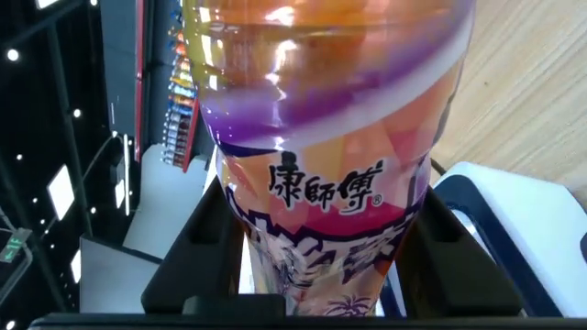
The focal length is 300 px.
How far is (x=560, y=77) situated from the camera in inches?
7.03

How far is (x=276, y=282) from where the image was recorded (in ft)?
0.304

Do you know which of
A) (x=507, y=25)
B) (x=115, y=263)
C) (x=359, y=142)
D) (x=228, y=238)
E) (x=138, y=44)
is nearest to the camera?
(x=359, y=142)

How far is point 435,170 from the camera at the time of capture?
26.4 centimetres

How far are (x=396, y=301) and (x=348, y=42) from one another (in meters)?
0.158

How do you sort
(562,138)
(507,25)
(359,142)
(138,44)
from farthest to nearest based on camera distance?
1. (138,44)
2. (507,25)
3. (562,138)
4. (359,142)

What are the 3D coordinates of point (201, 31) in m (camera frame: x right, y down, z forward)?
(-0.018, -0.027, 0.060)

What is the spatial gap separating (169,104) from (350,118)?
7.113 ft

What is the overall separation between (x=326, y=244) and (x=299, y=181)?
0.066 feet

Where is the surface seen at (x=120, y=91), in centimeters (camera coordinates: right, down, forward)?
(-118.4, -52.0, 208.0)

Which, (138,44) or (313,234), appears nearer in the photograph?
(313,234)

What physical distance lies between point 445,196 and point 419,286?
79mm

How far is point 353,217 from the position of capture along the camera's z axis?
0.073 metres

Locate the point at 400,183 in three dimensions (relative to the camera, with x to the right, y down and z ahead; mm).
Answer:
(26, 4, 72)

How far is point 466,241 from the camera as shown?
8.1 cm

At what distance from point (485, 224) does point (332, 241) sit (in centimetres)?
8.6

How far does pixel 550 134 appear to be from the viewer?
0.176 m

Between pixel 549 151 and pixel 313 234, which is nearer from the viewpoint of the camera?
pixel 313 234

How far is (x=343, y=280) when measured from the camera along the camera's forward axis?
0.292ft

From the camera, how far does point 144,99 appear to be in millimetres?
1978

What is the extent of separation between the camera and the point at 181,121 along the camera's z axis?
2.068 metres

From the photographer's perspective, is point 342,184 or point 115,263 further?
point 115,263

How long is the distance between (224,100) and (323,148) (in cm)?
2.3
